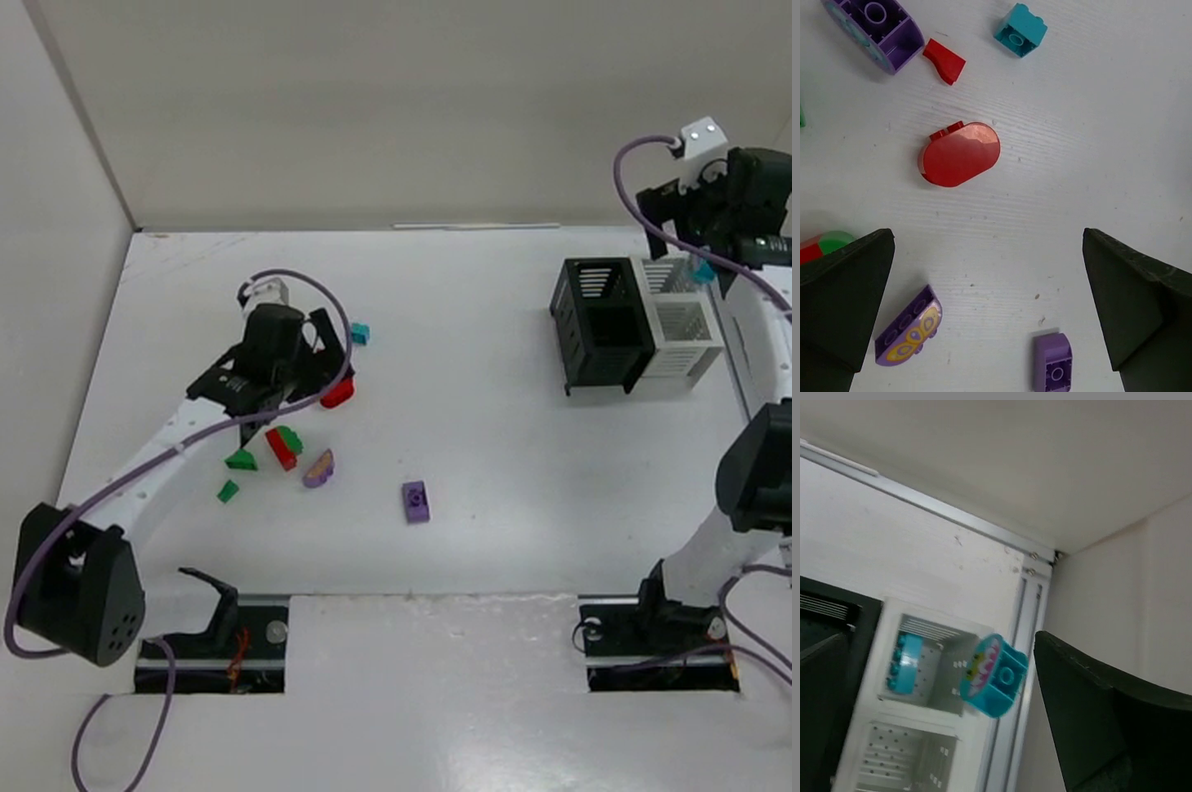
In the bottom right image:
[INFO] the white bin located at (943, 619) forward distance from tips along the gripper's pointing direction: 9.4 centimetres
